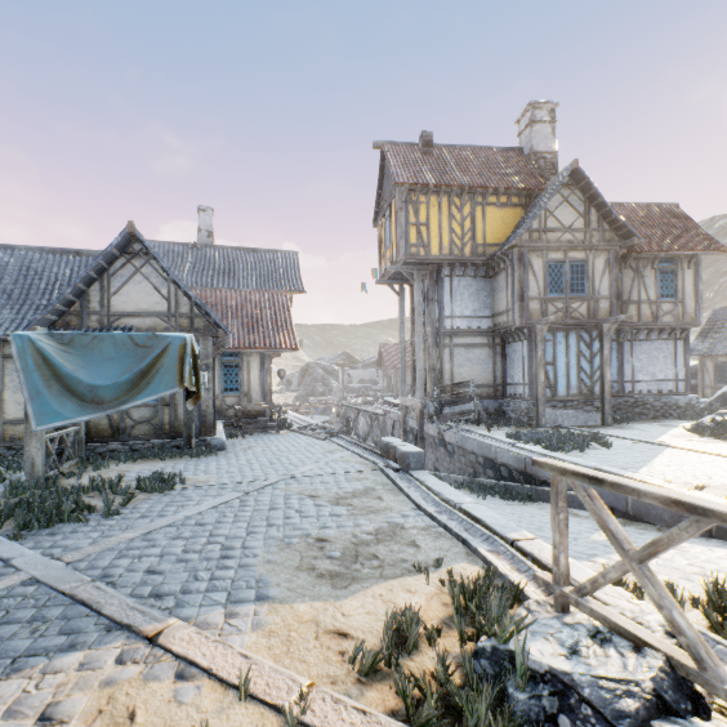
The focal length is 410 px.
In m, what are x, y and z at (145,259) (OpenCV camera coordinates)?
(-6.42, -3.03, 11.90)

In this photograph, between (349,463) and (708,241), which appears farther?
(708,241)

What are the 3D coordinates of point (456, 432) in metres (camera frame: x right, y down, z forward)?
(3.13, 2.34, 14.03)

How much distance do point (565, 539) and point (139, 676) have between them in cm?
339

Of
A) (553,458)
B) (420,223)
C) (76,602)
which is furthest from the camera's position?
(420,223)

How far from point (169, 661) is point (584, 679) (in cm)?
283

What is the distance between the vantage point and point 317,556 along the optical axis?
4.83 metres

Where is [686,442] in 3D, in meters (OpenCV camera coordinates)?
(9.32, 2.31, 12.30)

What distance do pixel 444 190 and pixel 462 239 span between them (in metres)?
2.12

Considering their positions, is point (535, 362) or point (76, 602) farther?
point (535, 362)

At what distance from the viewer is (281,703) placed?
8.44 ft

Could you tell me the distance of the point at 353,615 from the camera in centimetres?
362

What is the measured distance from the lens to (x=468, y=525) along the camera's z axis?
18.5 feet

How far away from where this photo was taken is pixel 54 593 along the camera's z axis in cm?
397

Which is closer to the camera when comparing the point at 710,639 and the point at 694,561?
the point at 710,639

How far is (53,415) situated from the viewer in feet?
25.3

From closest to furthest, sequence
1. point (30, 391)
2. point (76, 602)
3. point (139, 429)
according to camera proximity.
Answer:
point (76, 602)
point (30, 391)
point (139, 429)

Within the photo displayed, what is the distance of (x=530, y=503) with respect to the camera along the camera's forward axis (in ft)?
32.0

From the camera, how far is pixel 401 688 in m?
2.53

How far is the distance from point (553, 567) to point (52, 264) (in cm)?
1537

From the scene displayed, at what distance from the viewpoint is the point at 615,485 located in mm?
2889

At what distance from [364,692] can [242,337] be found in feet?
52.7

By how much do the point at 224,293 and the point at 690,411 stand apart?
2134cm
